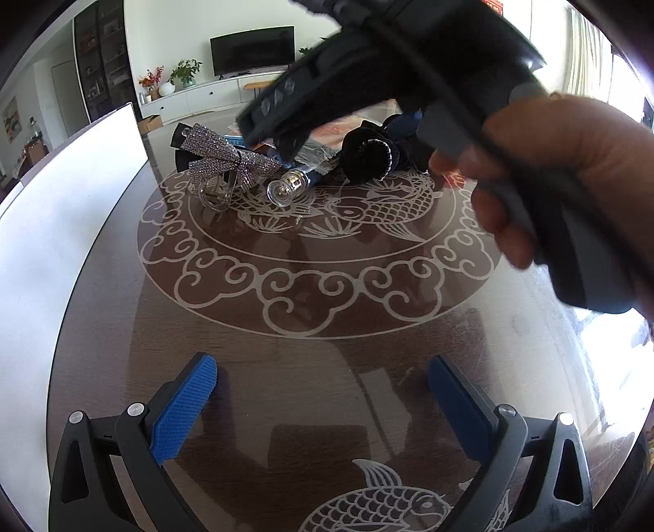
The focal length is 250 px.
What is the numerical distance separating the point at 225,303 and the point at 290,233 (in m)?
0.067

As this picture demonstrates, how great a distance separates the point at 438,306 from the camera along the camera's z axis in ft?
0.449

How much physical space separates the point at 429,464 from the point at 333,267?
0.123 metres

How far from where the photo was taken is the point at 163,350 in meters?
0.118

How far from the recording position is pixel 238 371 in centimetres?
11.4

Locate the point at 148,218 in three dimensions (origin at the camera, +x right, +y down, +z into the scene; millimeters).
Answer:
(-161, -60, 190)

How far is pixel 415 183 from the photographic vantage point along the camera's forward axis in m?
0.218

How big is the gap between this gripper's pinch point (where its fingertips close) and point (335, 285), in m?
0.037

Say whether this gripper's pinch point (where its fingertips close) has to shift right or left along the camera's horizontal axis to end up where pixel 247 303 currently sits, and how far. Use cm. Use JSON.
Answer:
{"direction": "left", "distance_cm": 4.1}

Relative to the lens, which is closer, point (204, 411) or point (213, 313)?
point (204, 411)

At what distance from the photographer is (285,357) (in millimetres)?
119

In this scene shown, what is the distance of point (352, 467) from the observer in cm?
8.7

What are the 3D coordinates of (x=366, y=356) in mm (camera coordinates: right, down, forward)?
(22, 36, 120)

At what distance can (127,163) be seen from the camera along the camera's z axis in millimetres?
225

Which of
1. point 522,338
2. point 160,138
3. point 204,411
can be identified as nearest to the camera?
point 204,411

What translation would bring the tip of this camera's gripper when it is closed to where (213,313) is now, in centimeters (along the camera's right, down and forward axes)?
(-6.1, -1.8, 0.3)

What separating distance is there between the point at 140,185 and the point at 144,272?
0.556 ft

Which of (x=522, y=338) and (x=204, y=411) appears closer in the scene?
(x=204, y=411)

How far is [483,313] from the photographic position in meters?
0.133

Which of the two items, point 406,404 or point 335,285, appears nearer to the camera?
point 406,404

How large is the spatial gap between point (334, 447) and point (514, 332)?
12.8cm

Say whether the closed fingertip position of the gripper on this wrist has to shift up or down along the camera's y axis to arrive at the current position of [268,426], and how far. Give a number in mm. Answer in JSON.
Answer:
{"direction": "down", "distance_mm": 30}

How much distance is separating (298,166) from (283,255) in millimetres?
79

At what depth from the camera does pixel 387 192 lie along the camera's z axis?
206 mm

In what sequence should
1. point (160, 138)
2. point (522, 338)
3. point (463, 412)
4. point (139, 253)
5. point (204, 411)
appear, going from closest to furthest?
point (463, 412)
point (204, 411)
point (522, 338)
point (139, 253)
point (160, 138)

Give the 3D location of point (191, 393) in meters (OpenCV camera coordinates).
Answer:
(-0.053, 0.045, 0.085)

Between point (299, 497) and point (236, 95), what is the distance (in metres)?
2.962
